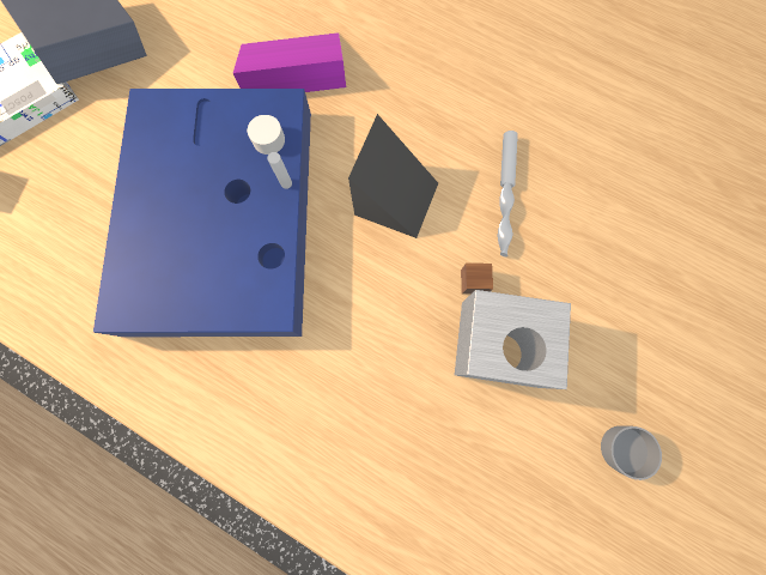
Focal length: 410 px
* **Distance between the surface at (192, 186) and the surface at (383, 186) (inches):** 6.0
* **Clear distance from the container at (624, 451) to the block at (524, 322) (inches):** 2.3
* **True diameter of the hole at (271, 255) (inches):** 0.8
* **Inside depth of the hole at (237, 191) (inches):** 1.1
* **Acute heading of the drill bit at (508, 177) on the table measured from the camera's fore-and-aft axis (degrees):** 6
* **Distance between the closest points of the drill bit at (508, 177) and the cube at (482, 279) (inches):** 0.6
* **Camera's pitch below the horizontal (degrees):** 77
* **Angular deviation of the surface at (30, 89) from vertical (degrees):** 90
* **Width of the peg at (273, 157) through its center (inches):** 0.4
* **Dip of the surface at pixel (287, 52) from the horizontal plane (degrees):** 29
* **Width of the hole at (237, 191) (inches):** 0.8
